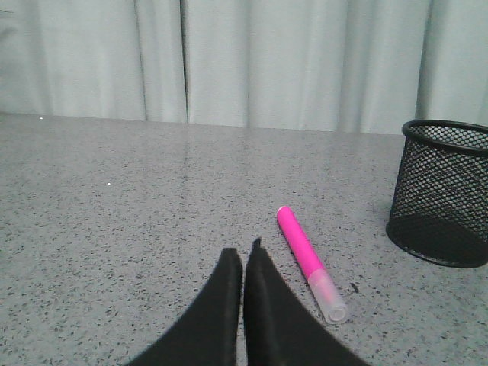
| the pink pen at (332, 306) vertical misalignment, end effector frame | Down: 8.8 centimetres. |
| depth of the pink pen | 23.0 centimetres. |
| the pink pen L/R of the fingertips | Right. |
